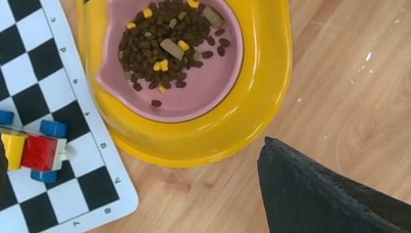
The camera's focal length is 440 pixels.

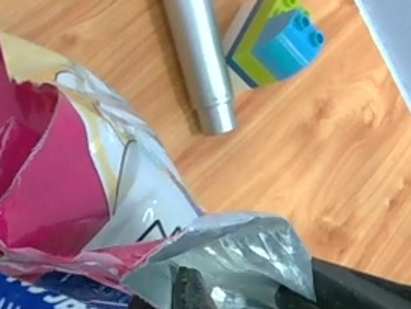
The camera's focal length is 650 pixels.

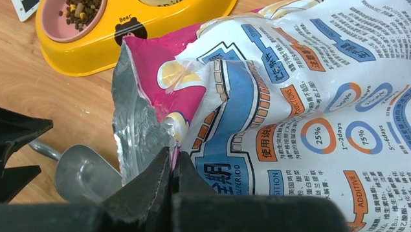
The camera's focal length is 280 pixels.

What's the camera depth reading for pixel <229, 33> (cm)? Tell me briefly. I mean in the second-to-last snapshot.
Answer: Roughly 49.4 cm from the viewpoint.
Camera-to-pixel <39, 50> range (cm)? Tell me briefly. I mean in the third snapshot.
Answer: Roughly 49.7 cm.
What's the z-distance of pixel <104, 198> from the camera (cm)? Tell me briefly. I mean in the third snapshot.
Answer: Estimated at 39.3 cm.
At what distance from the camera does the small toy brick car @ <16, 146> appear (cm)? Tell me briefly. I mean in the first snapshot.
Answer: 38.1 cm or so.
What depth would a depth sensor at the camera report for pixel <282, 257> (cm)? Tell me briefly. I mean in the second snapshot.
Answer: Depth: 15.8 cm.
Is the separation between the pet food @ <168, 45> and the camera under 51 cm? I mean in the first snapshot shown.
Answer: Yes
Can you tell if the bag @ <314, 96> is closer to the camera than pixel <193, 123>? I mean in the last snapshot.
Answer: No
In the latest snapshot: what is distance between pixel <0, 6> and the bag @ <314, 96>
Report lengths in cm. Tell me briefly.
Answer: Around 65.7 cm.
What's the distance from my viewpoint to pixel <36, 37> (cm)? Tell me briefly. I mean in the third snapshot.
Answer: About 50.7 cm from the camera.
